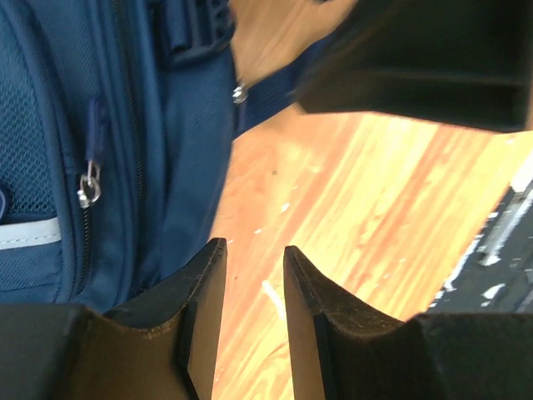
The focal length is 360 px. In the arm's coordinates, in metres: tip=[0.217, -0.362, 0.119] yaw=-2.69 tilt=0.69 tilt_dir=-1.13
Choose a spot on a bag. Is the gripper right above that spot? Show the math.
Bag: at (21, 125)
Where the gripper would land: (254, 202)
Offset right in the image ≈ -0.083 m
Offset up in the image ≈ 0.048 m
Image right, in the arm's axes = (cos(yaw), sin(yaw)) = (cos(-2.69), sin(-2.69)) = (-0.900, -0.436)
Image up, in the arm's axes = (-sin(yaw), cos(yaw)) = (0.436, -0.900)
Move = offset right × image right + offset up × image up = -0.083 × (-0.900, -0.436) + 0.048 × (0.436, -0.900) = (0.096, -0.007) m
New position = tip + move = (0.217, -0.362) + (0.096, -0.007) = (0.313, -0.369) m
Length of the move = √(0.096² + (-0.007)²) = 0.096 m
Lined up (within 0.02 m)? 0.096 ≥ 0.02, so no
